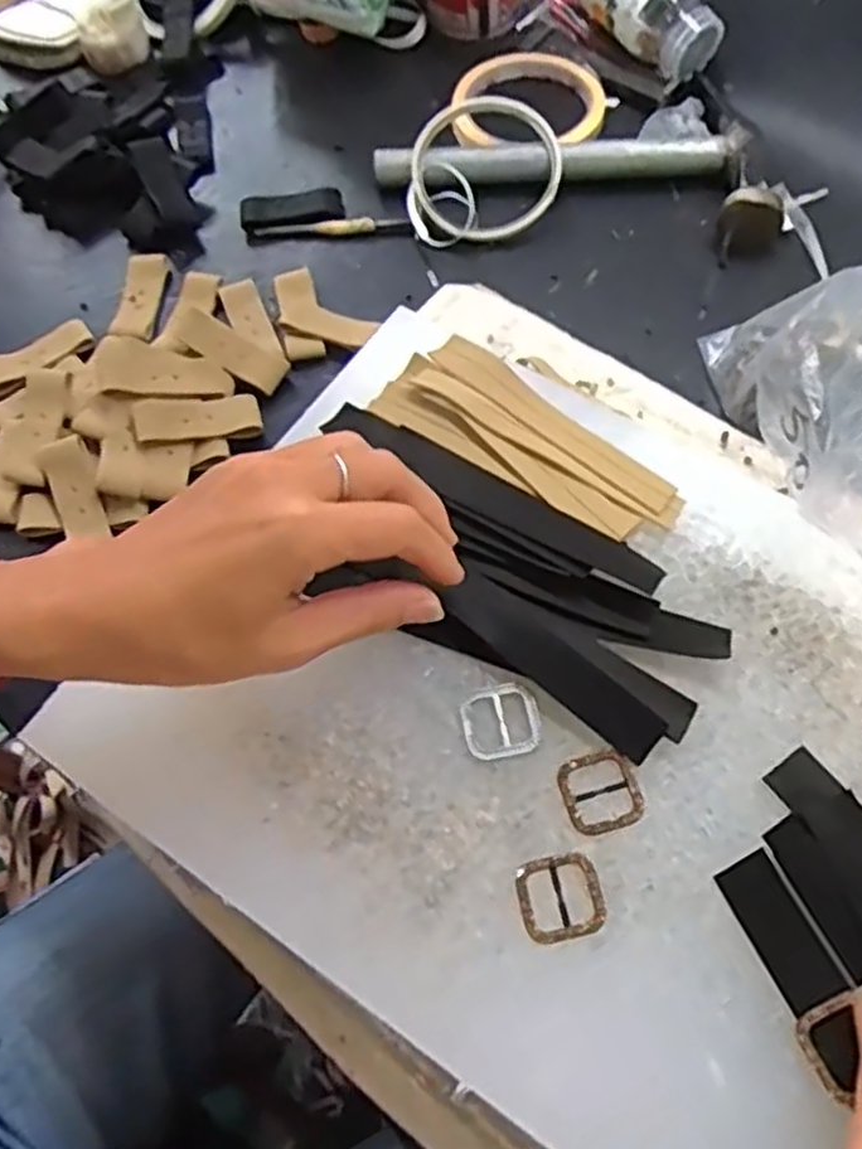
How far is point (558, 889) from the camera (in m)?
0.30
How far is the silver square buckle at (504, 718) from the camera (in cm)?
33.3
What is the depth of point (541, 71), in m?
0.53
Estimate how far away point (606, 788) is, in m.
0.32
